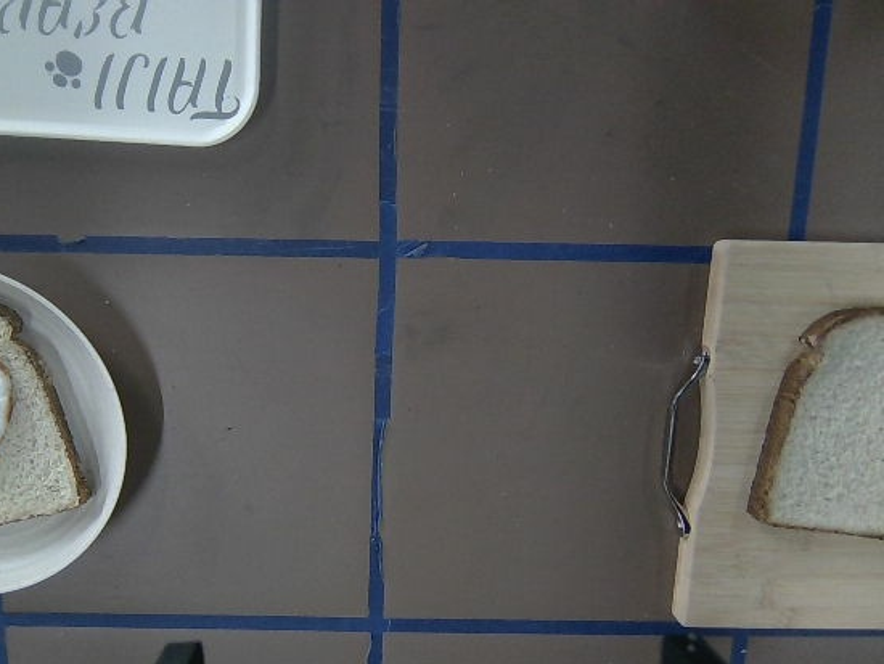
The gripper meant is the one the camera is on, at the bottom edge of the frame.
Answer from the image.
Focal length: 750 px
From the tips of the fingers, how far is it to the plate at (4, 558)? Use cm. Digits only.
38.3
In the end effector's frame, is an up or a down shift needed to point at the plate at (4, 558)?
down
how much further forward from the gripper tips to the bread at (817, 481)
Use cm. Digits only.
27.6
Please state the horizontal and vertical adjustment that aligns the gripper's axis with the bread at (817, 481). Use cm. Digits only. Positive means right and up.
[24.7, -2.9]
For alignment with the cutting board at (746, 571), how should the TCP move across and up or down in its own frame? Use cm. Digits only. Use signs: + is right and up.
[21.7, -9.0]
